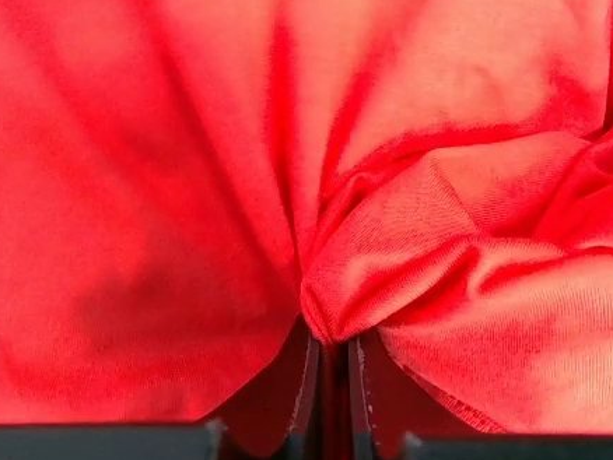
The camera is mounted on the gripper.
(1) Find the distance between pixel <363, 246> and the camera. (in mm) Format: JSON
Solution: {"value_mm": 126}
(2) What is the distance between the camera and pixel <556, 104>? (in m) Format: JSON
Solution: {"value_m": 0.14}
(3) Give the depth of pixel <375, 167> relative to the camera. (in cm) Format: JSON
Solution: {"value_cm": 14}
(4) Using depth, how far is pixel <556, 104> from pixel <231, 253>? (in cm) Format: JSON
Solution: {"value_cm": 9}
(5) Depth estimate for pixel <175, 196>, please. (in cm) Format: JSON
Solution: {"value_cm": 14}
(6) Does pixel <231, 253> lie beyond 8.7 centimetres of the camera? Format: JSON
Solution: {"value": true}
